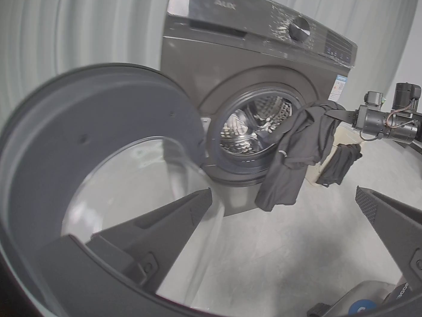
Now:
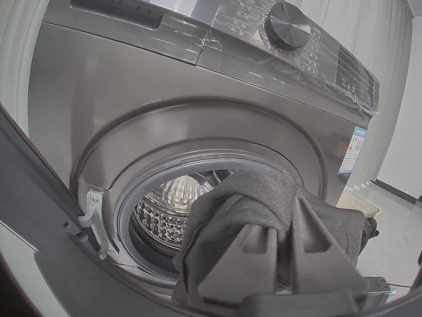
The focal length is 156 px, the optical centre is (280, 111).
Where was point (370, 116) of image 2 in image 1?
[349, 68]
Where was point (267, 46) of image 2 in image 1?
[290, 41]
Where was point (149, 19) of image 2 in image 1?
[238, 35]
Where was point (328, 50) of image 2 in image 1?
[320, 35]
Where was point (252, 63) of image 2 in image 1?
[283, 49]
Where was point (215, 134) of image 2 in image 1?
[267, 80]
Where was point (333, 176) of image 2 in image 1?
[324, 104]
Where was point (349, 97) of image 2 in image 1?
[332, 59]
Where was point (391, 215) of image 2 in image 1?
[382, 153]
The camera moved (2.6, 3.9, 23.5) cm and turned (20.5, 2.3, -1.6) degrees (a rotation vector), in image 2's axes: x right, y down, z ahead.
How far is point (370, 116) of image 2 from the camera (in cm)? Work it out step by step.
Same point in image 1: (349, 68)
Lens distortion: too large to triangulate
Depth by eye ≈ 33.4 cm
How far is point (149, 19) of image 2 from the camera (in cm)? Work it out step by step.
Same point in image 1: (238, 35)
Lens distortion: too large to triangulate
Depth by eye ≈ 10.8 cm
